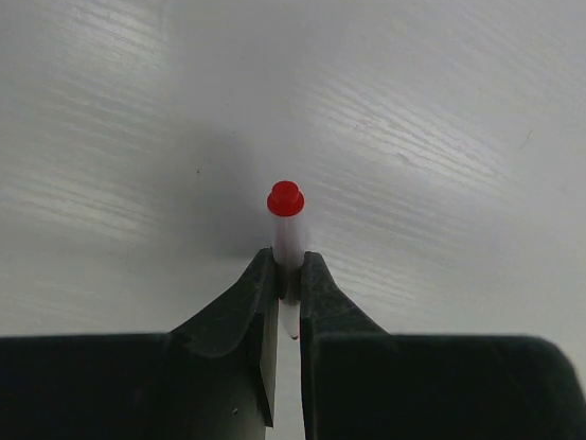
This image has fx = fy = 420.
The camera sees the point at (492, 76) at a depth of 14.3 centimeters.
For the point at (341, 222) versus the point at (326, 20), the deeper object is the point at (341, 222).
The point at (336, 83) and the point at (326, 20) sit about 1.9 centimeters from each other.
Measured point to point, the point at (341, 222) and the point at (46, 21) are 11.1 centimeters apart.
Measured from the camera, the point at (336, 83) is 13.5 centimeters away.
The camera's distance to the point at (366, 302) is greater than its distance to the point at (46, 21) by 5.6 centimeters.
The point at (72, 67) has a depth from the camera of 12.1 centimeters.
